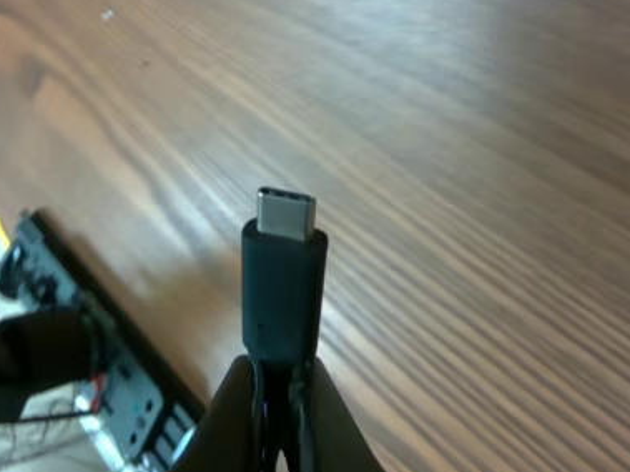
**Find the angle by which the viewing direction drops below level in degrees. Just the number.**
57

